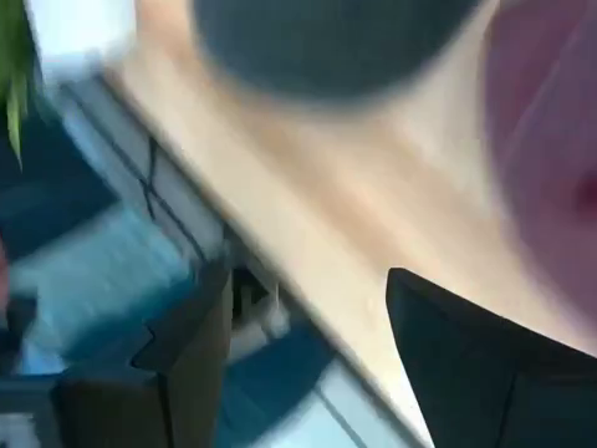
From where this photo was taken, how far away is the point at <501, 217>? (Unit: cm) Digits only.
16.0
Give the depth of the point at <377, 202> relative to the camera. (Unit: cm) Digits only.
19.7
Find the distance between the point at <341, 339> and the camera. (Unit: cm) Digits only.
26.7
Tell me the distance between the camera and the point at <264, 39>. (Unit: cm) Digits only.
19.7
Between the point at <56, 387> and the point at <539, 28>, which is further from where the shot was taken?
point at <539, 28>
